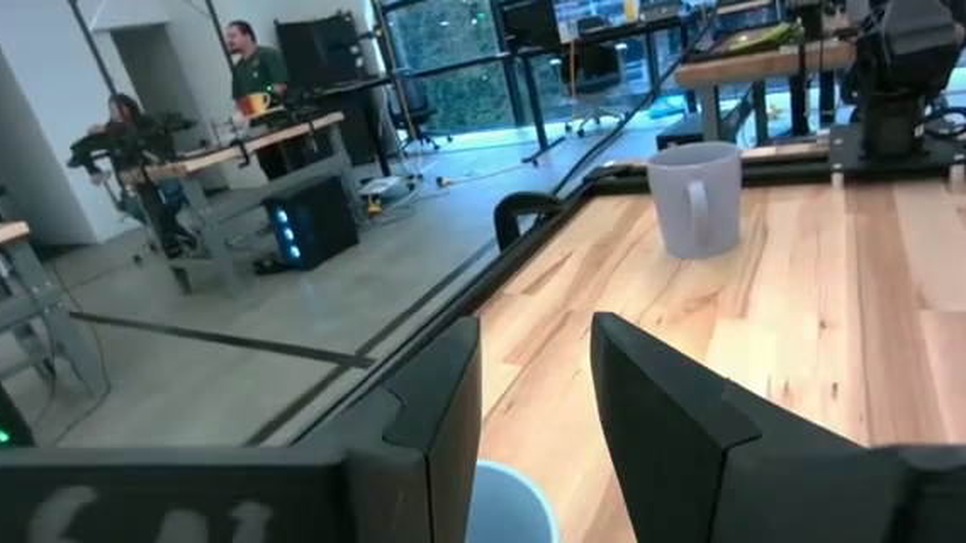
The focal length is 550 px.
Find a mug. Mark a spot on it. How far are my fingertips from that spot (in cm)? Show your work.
Where the fingertips would meet: at (533, 338), depth ≈ 11.0 cm
Mug: at (693, 172), depth ≈ 53.0 cm
Ahead = object depth − fingertip depth = 53.0 − 11.0 = 42.0 cm
Right of the fingertips ≈ 19.3 cm
Down from the fingertips ≈ -8.7 cm
Straight-line distance = √(ahead² + right² + down²) = √(42.0² + 19.3² + (-8.7)²) = 47.0 cm
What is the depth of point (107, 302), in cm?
386.9
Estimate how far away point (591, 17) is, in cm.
395.2
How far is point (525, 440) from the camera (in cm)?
36.9
